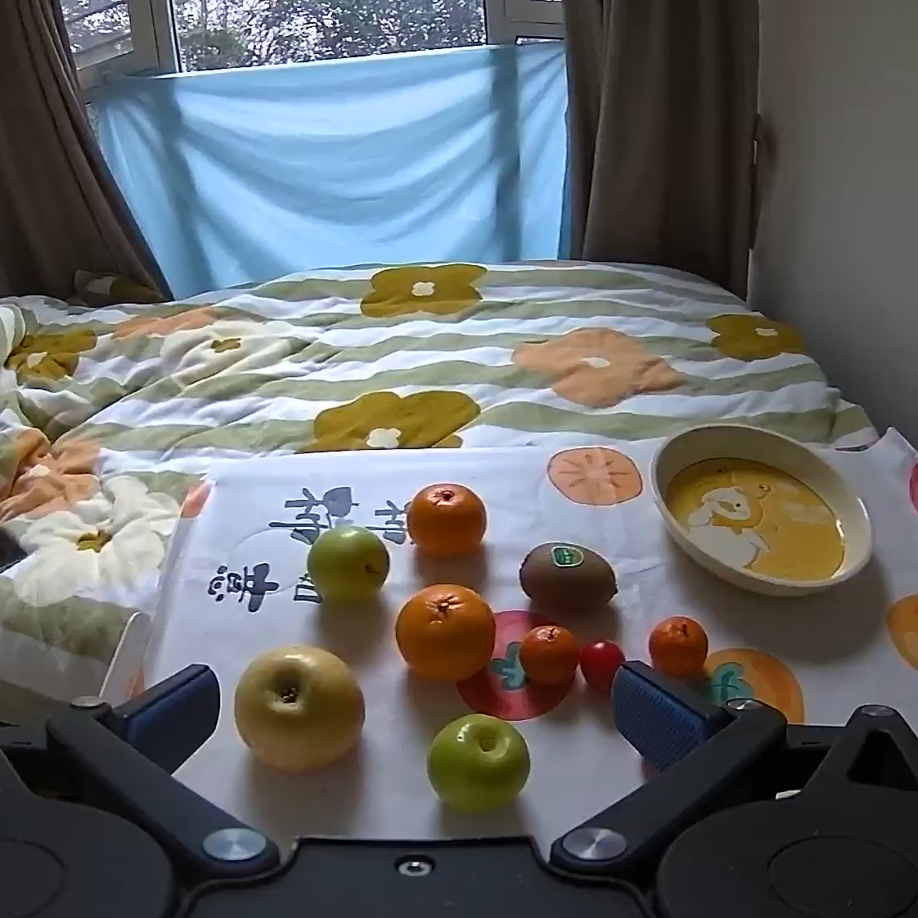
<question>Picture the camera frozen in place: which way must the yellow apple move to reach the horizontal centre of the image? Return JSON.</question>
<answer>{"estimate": "right"}</answer>
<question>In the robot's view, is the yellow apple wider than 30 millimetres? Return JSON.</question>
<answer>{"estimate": true}</answer>
